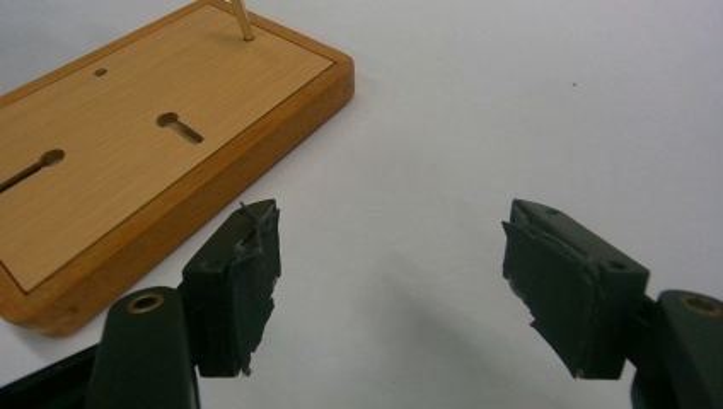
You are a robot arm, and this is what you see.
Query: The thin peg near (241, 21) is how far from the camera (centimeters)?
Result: 19.5
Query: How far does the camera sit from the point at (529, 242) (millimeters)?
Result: 84
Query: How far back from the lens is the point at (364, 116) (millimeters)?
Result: 194
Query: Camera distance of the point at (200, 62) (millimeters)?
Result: 188
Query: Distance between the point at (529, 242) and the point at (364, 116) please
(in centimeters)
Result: 12.9
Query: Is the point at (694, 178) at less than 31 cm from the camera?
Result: Yes
